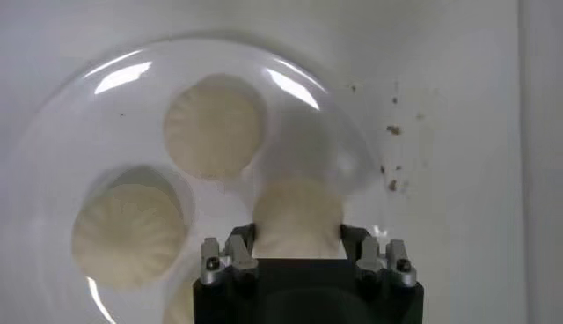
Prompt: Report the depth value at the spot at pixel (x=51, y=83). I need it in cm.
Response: 26 centimeters

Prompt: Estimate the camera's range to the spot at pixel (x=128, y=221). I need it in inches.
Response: 9 inches

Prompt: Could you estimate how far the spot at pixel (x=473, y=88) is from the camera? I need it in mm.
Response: 322 millimeters

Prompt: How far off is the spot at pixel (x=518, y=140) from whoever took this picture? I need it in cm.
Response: 33 centimeters

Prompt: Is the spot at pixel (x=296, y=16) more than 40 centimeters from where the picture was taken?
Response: no

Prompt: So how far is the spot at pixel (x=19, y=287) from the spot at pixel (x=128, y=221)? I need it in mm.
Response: 110 millimeters

